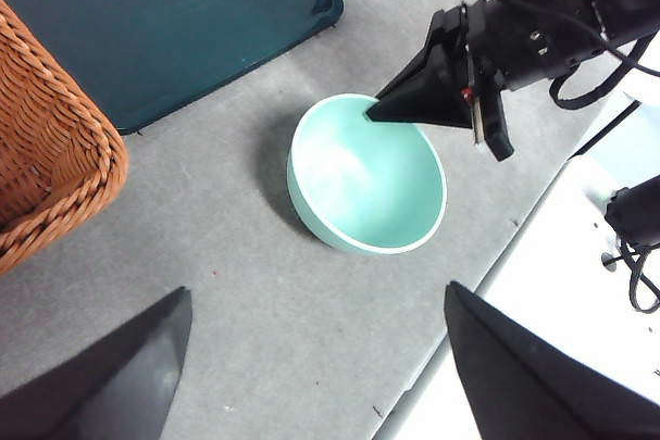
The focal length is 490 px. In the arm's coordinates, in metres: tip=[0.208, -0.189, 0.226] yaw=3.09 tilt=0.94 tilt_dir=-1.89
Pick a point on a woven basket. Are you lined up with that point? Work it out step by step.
Woven basket: at (45, 156)
Going straight down, the gripper lands at: (202, 400)
Offset right in the picture ≈ -0.110 m
Offset up in the picture ≈ 0.122 m
Picture right, in the arm's axes = (cos(yaw), sin(yaw)) = (cos(3.09), sin(3.09)) = (-0.999, 0.052)
Picture up, in the arm's axes = (-sin(yaw), cos(yaw)) = (-0.052, -0.999)
Move = offset right × picture right + offset up × picture up = -0.110 × (-0.999, 0.052) + 0.122 × (-0.052, -0.999) = (0.104, -0.128) m
New position = tip + move = (0.208, -0.189) + (0.104, -0.128) = (0.312, -0.317) m
Length of the move = √(0.104² + (-0.128)²) = 0.165 m
Lined up (within 0.02 m)? 0.165 ≥ 0.02, so no
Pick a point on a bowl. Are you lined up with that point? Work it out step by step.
Bowl: at (366, 179)
Going straight down, the gripper lands at: (202, 400)
Offset right in the picture ≈ 0.111 m
Offset up in the picture ≈ 0.169 m
Picture right, in the arm's axes = (cos(yaw), sin(yaw)) = (cos(3.09), sin(3.09)) = (-0.999, 0.052)
Picture up, in the arm's axes = (-sin(yaw), cos(yaw)) = (-0.052, -0.999)
Move = offset right × picture right + offset up × picture up = 0.111 × (-0.999, 0.052) + 0.169 × (-0.052, -0.999) = (-0.120, -0.163) m
New position = tip + move = (0.208, -0.189) + (-0.120, -0.163) = (0.088, -0.352) m
Length of the move = √((-0.120)² + (-0.163)²) = 0.202 m
Lined up (within 0.02 m)? 0.202 ≥ 0.02, so no
